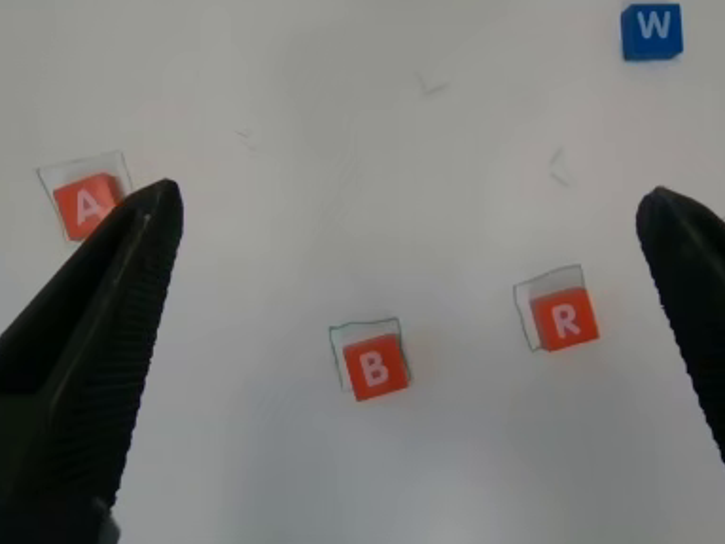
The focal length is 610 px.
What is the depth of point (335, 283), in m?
0.349
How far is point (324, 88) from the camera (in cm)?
35.7
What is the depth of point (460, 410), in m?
0.347
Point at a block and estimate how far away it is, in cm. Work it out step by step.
Position in the image: (654, 36)
Edge pixels: (621, 33), (682, 33)
Span in the image = 682 - 621 = 61 px
Physical span ~ 3.5 cm
Distance from the camera = focal length * physical span / span in the image = 610 * 3.5 / 61 = 35.0 cm
